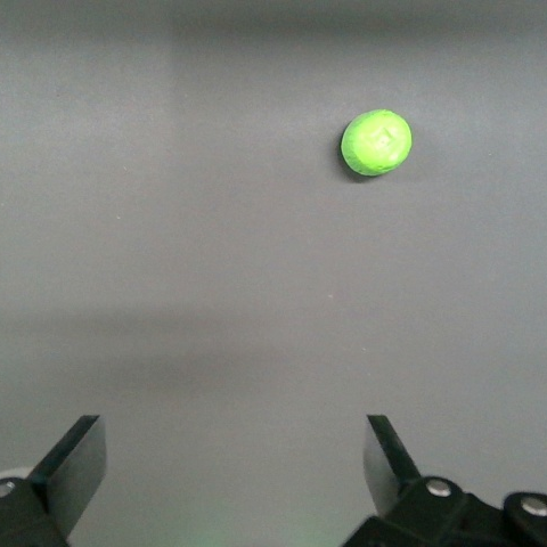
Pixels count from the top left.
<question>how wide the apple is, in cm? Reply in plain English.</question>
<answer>To fit around the apple, the fingers should spread 7.8 centimetres.</answer>
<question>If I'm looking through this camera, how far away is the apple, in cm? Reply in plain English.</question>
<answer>The distance from the camera to the apple is 46.9 centimetres.</answer>
